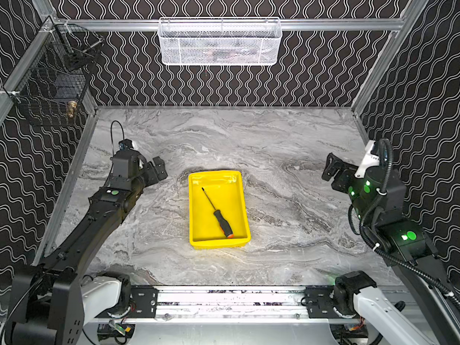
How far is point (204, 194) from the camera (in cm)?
95.8
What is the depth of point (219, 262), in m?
0.83
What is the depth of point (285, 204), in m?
0.95
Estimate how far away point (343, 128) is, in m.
1.17
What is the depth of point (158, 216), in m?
0.92
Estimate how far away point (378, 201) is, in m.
0.51
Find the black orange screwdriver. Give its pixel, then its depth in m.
(224, 226), 0.876 m
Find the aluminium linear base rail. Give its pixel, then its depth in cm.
(174, 304), 76.8 cm
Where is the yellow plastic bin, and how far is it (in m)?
(225, 190), 0.965 m
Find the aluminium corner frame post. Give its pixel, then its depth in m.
(382, 66), 1.067 m
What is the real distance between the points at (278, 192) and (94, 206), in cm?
62.6
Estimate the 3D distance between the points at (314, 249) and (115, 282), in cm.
58.1
